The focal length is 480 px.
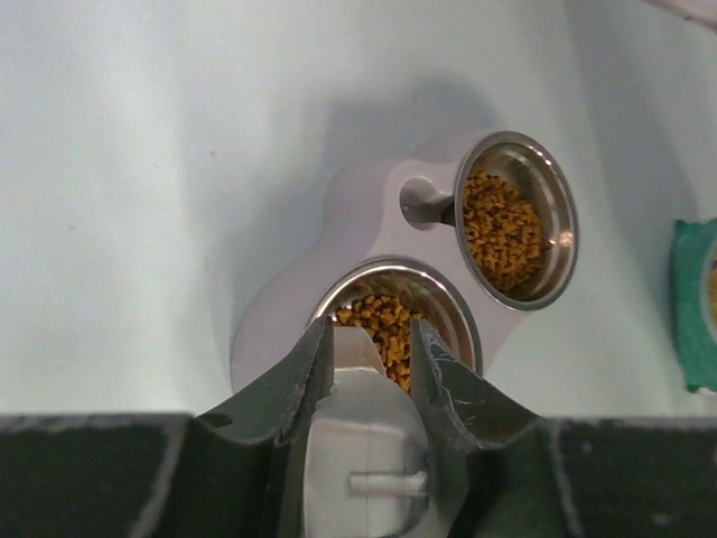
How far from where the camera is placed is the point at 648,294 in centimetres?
52.9

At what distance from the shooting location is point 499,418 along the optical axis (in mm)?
73

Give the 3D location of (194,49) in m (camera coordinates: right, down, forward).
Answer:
(-0.098, -0.132, 0.293)

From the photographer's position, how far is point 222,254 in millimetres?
289

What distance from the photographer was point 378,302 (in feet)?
1.016

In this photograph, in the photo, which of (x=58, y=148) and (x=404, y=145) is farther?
(x=404, y=145)

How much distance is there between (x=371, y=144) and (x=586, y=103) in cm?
29.1

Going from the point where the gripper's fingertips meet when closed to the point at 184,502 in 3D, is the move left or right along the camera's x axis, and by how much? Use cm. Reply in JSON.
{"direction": "left", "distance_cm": 2.0}

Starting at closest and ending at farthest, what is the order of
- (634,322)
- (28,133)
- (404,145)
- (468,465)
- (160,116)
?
1. (468,465)
2. (28,133)
3. (160,116)
4. (404,145)
5. (634,322)

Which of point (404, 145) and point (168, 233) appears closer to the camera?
point (168, 233)

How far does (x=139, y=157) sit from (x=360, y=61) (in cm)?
17.4

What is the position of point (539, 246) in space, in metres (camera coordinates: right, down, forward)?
(0.146, -0.019, 0.380)

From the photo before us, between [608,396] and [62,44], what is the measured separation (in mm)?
523

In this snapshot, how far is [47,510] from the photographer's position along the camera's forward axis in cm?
3.1

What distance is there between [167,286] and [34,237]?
66mm

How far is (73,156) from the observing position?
10.06 inches

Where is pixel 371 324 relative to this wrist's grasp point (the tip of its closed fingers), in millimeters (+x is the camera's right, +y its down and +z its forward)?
(3, 17, 158)

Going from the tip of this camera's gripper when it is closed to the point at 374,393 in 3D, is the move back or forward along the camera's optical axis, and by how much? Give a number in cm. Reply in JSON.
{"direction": "back", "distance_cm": 4.0}

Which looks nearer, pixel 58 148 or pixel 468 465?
pixel 468 465

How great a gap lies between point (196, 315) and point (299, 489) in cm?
22.0

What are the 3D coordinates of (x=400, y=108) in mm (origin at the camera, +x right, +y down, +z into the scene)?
(33, -124, 371)

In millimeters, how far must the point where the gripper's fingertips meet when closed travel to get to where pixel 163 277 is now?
167

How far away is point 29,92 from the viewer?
24.9cm

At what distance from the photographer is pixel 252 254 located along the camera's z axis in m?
0.299

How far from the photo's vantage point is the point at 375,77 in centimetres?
36.1

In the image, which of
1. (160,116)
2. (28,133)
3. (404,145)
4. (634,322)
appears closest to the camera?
(28,133)
